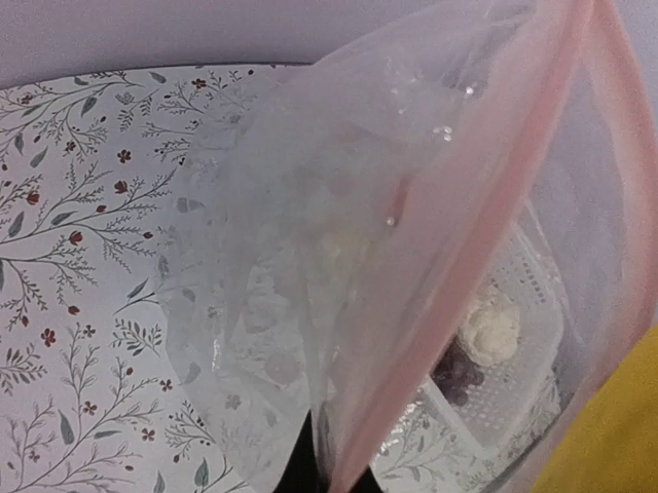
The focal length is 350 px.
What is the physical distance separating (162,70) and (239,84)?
0.11m

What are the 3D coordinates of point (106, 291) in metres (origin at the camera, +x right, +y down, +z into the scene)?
(-0.217, 0.048, 0.297)

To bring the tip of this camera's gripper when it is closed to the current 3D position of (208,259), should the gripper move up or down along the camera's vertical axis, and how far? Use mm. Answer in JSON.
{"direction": "up", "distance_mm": 34}

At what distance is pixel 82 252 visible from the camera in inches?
11.70

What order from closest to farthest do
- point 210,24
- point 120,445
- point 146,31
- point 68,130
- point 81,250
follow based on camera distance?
point 120,445, point 81,250, point 68,130, point 146,31, point 210,24

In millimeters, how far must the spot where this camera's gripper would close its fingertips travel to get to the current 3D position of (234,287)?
257

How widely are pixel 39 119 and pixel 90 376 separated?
30.4 centimetres

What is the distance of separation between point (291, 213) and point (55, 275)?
0.26 m

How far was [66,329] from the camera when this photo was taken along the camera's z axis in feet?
0.88

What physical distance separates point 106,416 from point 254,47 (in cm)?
50.1

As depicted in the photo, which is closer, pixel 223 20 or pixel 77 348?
pixel 77 348

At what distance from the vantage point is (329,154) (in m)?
0.37

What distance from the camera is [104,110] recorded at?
347mm

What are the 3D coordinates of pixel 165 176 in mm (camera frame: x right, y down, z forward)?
(-180, -74, 359)

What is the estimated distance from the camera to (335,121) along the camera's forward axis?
1.264 feet

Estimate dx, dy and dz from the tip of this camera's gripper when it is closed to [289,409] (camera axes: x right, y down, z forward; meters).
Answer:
(-0.034, 0.100, 0.200)

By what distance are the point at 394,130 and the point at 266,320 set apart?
0.23 metres

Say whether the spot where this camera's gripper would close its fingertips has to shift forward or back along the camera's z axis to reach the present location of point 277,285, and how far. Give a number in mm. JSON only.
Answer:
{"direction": "forward", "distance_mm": 233}

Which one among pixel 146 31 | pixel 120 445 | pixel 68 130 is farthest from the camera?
pixel 146 31

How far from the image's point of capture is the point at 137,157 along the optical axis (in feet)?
1.15

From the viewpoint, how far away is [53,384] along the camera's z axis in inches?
9.68

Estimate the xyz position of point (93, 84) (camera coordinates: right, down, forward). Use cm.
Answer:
(-29.8, -20.2, 34.9)

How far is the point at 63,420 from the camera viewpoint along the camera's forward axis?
238 mm

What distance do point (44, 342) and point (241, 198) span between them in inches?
10.17

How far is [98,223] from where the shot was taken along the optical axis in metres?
0.31

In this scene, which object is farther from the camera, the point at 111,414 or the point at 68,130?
the point at 68,130
